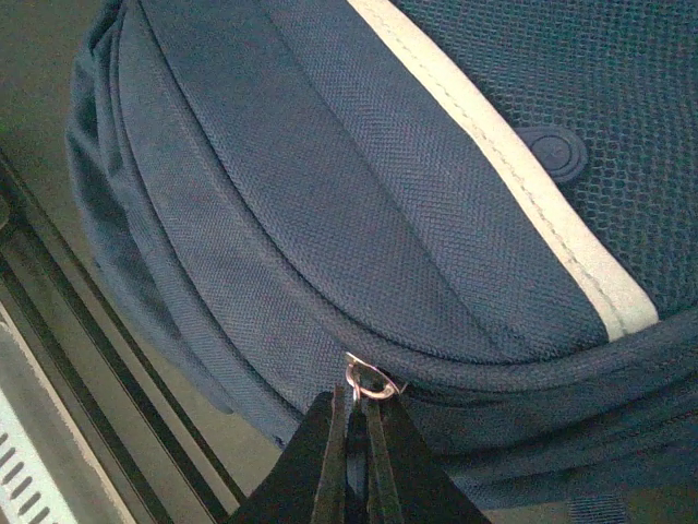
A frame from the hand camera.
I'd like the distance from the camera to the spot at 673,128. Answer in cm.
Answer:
9.5
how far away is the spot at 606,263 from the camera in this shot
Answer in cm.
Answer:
9.2
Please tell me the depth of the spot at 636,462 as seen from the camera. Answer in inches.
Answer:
4.6
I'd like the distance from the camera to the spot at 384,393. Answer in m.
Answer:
0.087
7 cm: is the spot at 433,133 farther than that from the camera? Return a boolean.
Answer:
true
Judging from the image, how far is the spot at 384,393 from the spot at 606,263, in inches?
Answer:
2.2
